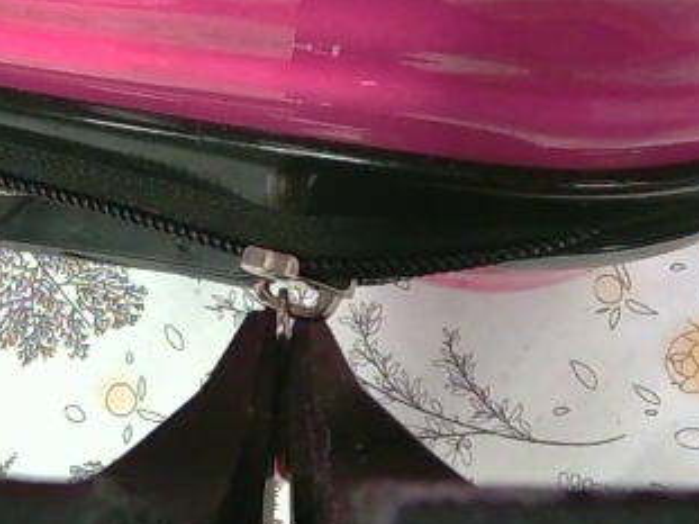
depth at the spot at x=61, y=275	24.7 centimeters.
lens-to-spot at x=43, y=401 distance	24.4 centimeters.
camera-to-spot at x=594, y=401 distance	23.4 centimeters.
